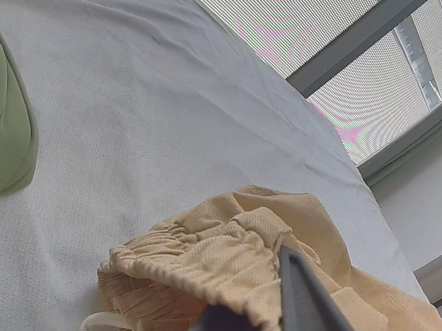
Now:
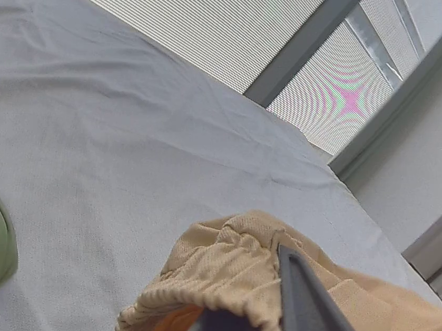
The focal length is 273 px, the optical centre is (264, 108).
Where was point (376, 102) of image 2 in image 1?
[411, 119]
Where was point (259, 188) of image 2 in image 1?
[293, 169]
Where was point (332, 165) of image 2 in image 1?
[359, 169]
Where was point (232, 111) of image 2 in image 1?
[274, 92]
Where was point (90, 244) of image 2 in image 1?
[117, 177]
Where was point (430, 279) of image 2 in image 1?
[435, 304]
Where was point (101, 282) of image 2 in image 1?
[121, 220]
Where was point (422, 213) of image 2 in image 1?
[440, 237]
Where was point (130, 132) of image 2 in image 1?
[176, 81]
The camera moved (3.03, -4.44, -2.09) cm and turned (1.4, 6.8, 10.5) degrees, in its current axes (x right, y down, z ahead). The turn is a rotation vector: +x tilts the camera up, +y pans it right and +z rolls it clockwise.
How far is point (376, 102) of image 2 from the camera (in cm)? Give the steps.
In image 1: (411, 119)
Lens distortion: too large to triangulate
Depth by eye: about 207.4 cm
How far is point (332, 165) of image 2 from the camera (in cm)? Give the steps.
In image 1: (359, 169)
Lens distortion: small
Without the rotation = (359, 169) rotated by (-1.4, -6.8, -10.5) degrees = (334, 159)
Shift in y = 159 - 165 = -6 px, too small to triangulate
Depth by eye: about 208.4 cm
